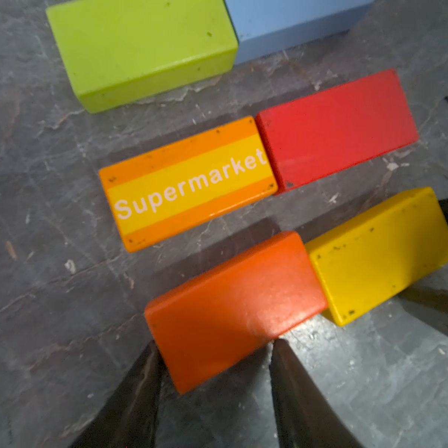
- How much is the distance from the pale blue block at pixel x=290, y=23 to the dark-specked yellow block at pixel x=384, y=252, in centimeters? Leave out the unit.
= 9.0
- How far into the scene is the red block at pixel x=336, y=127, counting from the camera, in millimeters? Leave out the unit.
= 96
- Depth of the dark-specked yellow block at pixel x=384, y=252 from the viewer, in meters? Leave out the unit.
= 0.097
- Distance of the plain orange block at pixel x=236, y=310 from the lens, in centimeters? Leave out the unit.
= 8.7
